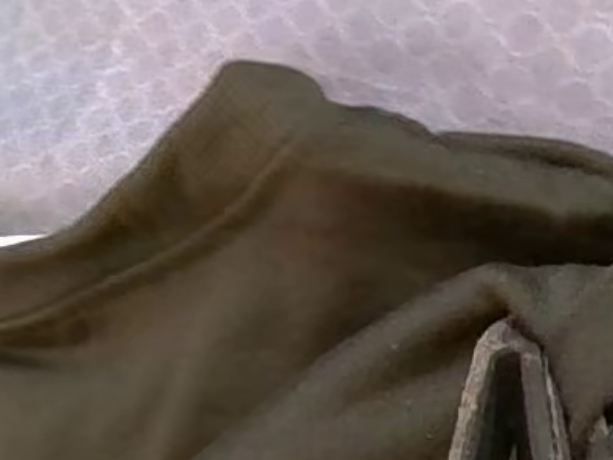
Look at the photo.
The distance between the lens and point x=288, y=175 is 0.17 m.
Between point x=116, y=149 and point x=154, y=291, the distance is 0.05 m.
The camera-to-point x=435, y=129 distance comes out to 0.18 m.
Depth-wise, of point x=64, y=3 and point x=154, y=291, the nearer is point x=154, y=291.
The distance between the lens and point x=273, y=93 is 0.17 m.
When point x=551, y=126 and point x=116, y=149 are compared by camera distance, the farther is point x=116, y=149.
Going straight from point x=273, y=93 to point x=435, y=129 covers 0.03 m.
